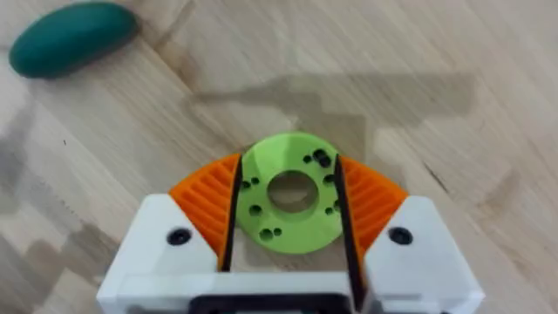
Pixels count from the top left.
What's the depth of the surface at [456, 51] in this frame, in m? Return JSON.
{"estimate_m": 0.224}
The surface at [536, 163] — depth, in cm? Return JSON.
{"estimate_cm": 23.2}
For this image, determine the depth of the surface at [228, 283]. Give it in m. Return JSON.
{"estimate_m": 0.113}
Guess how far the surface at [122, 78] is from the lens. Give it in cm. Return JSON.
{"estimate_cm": 23.8}
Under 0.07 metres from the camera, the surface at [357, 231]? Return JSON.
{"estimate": false}
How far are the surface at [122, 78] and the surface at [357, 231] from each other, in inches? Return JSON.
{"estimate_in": 7.9}
